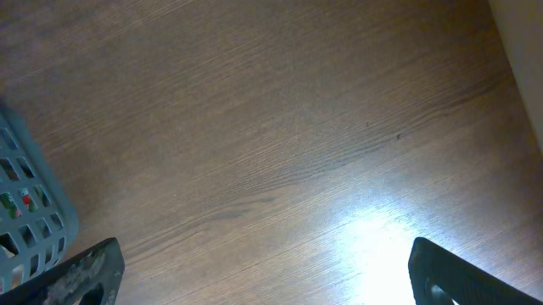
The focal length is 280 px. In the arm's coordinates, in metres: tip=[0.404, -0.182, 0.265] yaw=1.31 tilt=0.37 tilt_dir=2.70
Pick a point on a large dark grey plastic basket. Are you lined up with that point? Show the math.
Large dark grey plastic basket: pixel (40, 232)
Going straight down, the gripper lands at: (255, 165)
Gap right in the image: about -0.222 m
Gap up in the image: about -0.062 m
Image right, in the arm's axes = (cos(yaw), sin(yaw)) = (cos(1.31), sin(1.31)) = (0.258, 0.966)
Image up, in the arm's axes = (-sin(yaw), cos(yaw)) = (-0.966, 0.258)
Move = gap right * image right + gap up * image up = -0.222 * (0.258, 0.966) + (-0.062) * (-0.966, 0.258) = (0.003, -0.230) m
New position = tip + move = (0.404, -0.182) + (0.003, -0.230) = (0.407, -0.412) m
Length of the move = sqrt(0.003^2 + (-0.230)^2) = 0.230 m
Lined up (within 0.02 m)? 0.230 >= 0.02, so no
